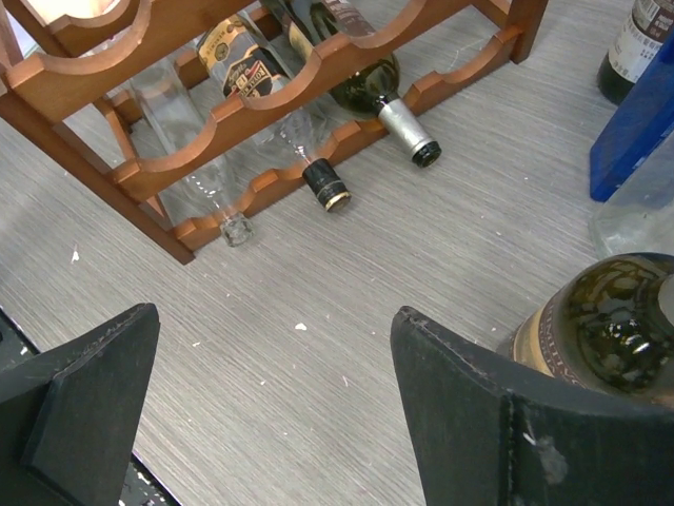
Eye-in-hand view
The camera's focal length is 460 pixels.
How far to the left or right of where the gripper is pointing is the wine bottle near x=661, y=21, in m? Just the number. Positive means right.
0.304
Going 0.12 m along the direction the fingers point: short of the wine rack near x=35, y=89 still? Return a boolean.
true
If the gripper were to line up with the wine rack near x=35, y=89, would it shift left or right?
left
